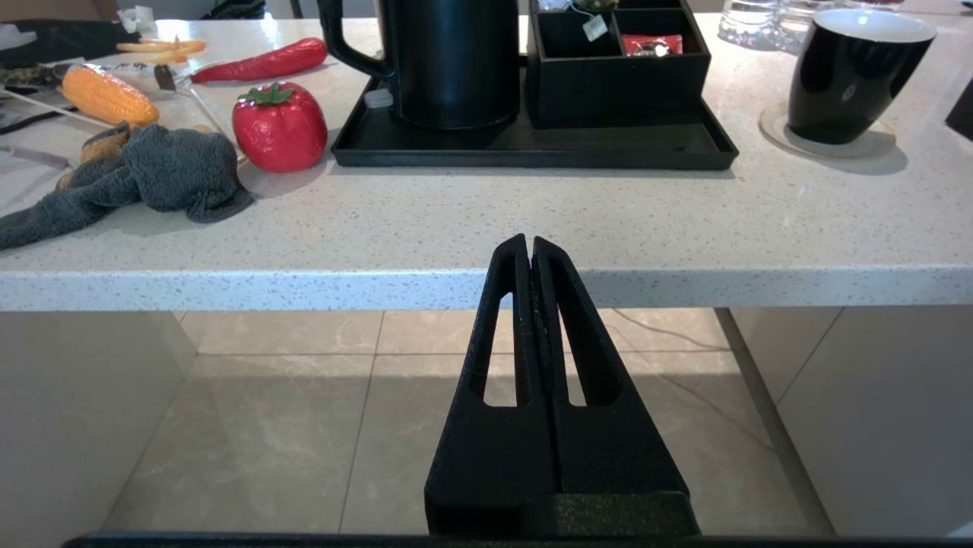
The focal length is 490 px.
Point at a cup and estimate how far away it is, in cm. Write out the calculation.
Location: (854, 73)
Opposite edges: (798, 57), (899, 92)
Span in pixels = √((899 − 798)² + (92 − 57)²) = 107 px
Actual span ≈ 8.8 cm
Distance from the camera = focal length × actual span ÷ span in pixels = 490 × 8.8 ÷ 107 = 40.3 cm
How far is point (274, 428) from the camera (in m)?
1.238
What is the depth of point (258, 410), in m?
1.276
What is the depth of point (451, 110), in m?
0.478
